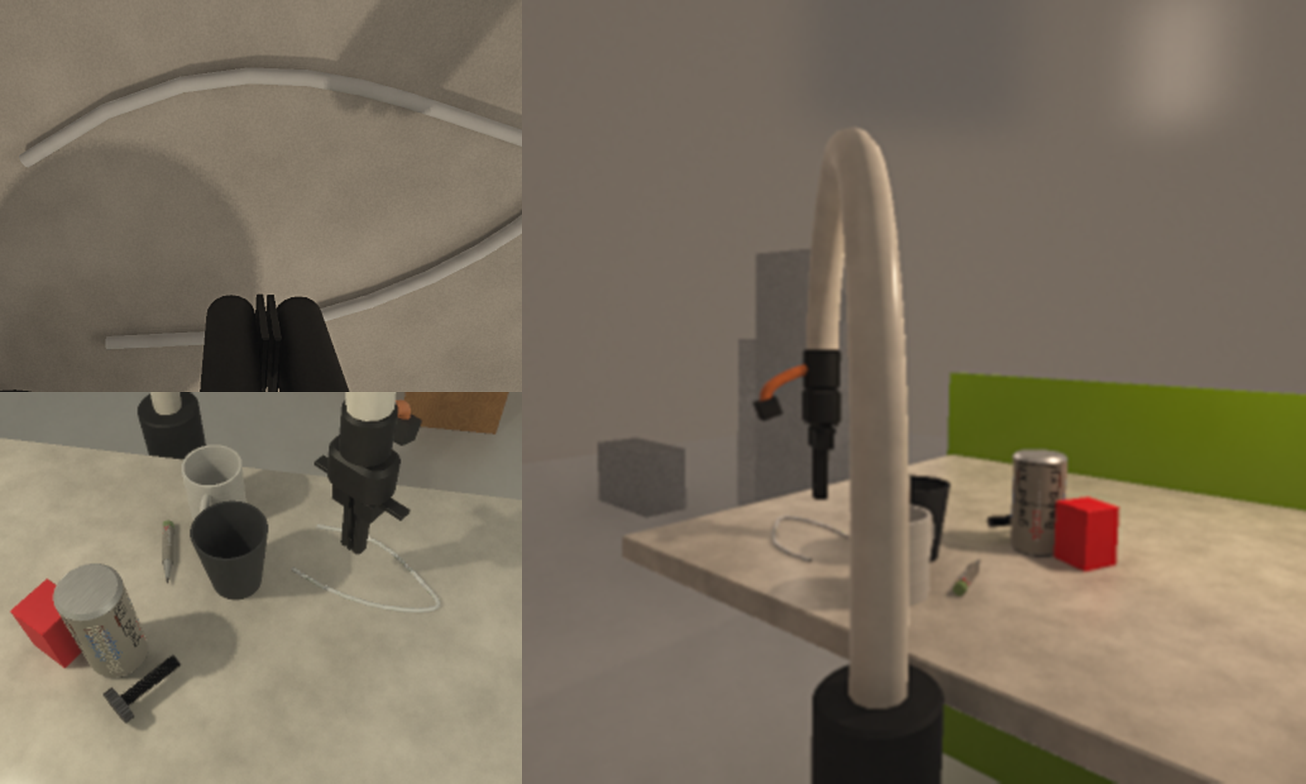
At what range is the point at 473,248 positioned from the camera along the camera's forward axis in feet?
0.558

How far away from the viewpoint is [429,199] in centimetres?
16.8

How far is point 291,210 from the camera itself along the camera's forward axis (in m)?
0.167

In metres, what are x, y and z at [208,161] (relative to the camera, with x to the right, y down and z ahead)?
(-0.018, -0.011, 0.162)

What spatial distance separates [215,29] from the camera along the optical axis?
5.94 inches

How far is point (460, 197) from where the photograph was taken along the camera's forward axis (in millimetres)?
168

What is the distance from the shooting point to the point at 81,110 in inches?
6.13

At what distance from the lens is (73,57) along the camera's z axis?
5.96 inches

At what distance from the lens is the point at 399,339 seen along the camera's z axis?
0.182 meters

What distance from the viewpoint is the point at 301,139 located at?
6.33 inches

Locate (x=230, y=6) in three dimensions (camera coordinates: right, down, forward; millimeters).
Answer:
(-9, -56, 149)

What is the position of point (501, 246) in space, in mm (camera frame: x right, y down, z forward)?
(81, 17, 168)
